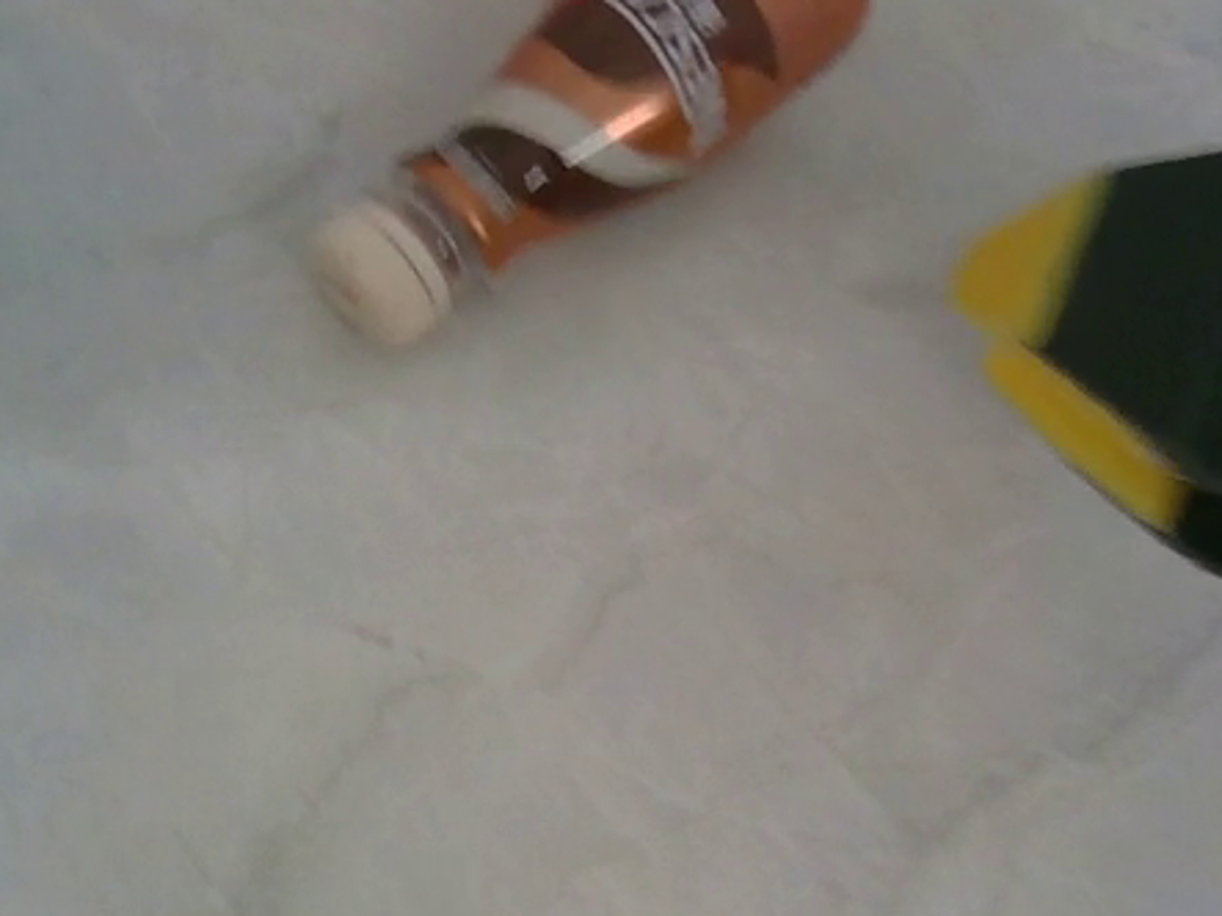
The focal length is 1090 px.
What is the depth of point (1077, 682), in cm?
33.5
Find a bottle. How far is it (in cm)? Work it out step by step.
Pixel: (674, 48)
Endpoints: (527, 42), (643, 197)
Size in the image = sqrt((643 - 527)^2 + (197 - 42)^2) = 194 px
Actual size: about 4.5 cm
Distance from the camera = focal length * actual size / size in the image = 1090 * 4.5 / 194 = 25.3 cm
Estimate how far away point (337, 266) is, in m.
0.255
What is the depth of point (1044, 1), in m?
0.404
